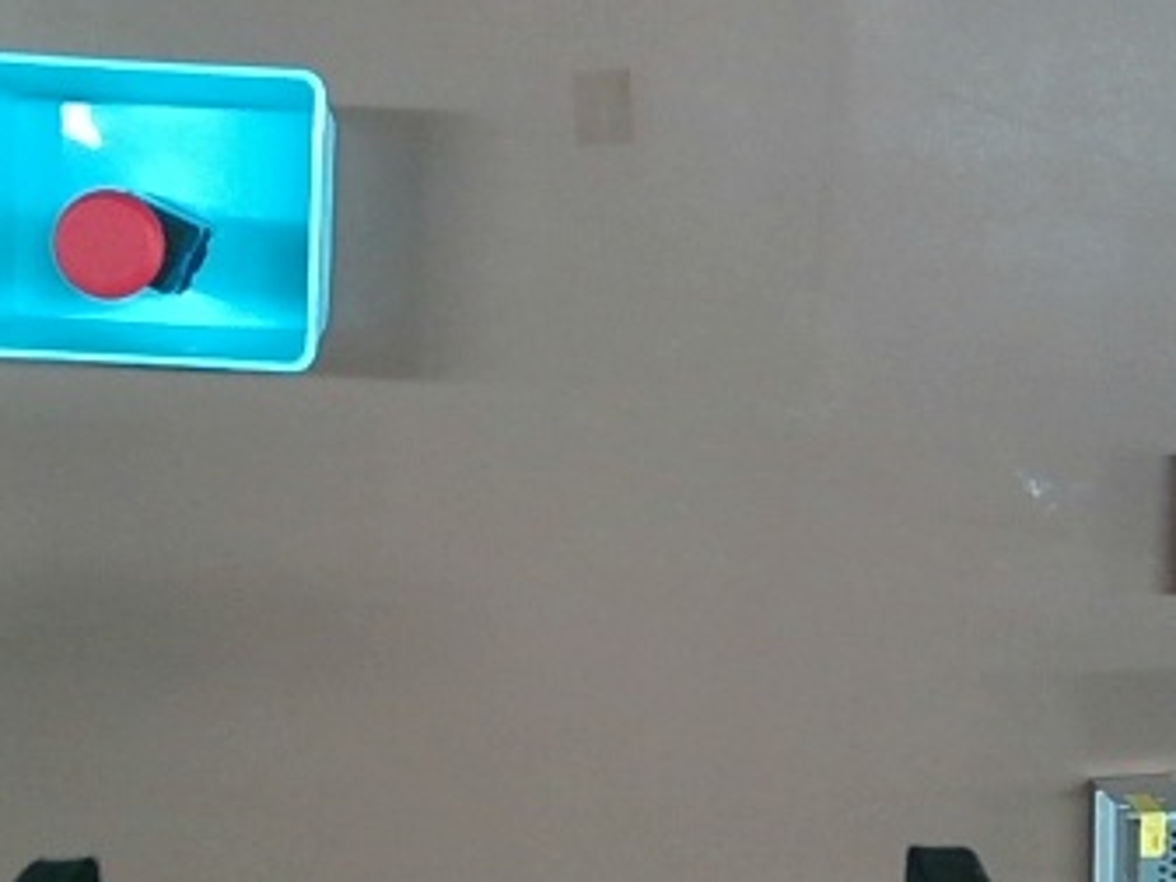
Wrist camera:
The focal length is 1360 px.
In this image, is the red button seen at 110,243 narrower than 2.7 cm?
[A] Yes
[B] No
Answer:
[B] No
